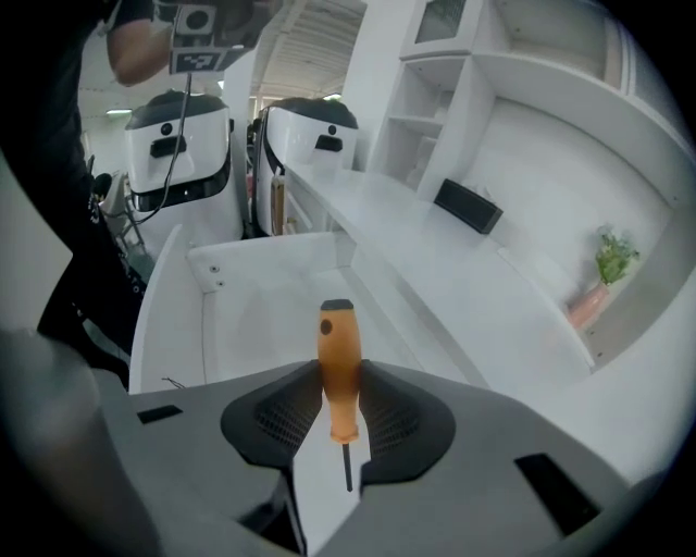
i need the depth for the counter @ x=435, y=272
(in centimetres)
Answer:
19.1
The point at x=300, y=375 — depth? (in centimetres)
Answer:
8.3
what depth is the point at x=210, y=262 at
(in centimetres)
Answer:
19.9
